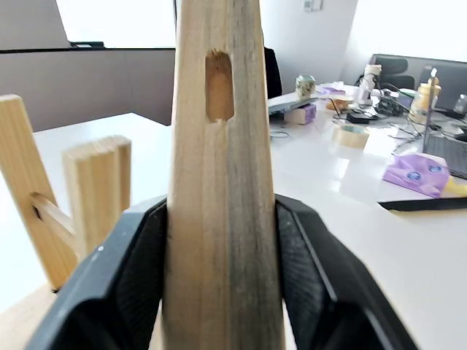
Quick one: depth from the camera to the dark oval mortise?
9.3 cm
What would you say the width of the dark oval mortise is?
1.1 cm
